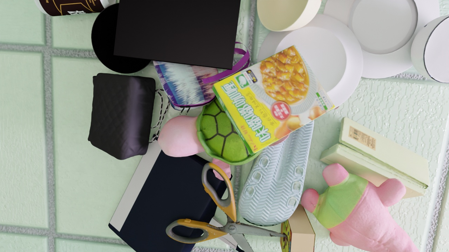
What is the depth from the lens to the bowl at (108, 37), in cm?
60.3
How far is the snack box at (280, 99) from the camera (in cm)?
54.2
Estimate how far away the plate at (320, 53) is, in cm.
58.4
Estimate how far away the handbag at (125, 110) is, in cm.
62.5
